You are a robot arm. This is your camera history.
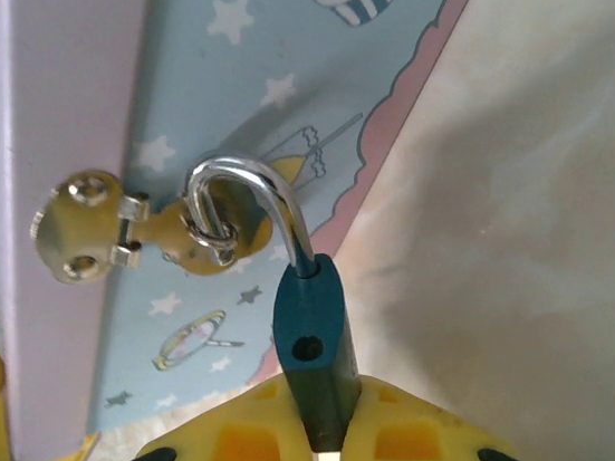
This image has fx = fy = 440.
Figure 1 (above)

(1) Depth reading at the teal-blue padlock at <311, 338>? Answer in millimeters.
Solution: around 69 mm
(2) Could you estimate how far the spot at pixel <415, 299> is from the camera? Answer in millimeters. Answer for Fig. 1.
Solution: around 100 mm
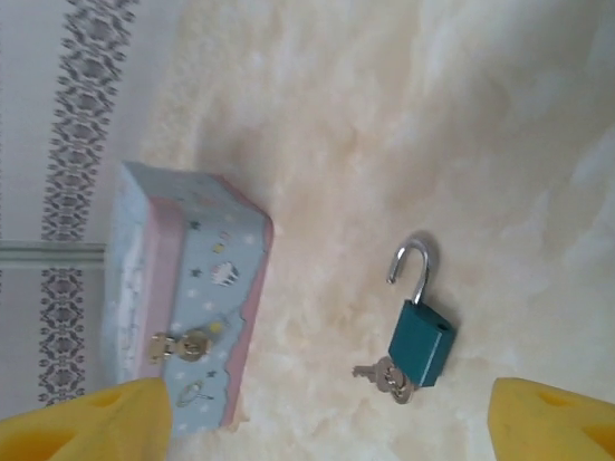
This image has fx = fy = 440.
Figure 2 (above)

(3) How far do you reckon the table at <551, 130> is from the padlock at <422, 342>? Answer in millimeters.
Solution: around 85 mm
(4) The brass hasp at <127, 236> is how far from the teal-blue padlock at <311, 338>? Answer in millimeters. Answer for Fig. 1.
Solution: around 37 mm
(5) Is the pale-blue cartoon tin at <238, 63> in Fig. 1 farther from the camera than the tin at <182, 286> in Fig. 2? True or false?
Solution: false
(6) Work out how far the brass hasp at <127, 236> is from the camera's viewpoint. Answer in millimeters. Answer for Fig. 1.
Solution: around 77 mm
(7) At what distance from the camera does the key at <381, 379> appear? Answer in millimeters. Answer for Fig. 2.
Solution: around 192 mm
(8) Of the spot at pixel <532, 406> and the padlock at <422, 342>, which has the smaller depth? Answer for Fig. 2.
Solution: the spot at pixel <532, 406>
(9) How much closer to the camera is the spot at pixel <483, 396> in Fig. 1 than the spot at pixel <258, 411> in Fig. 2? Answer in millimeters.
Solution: 207 mm
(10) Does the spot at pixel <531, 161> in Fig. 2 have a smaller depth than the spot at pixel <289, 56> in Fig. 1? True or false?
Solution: false
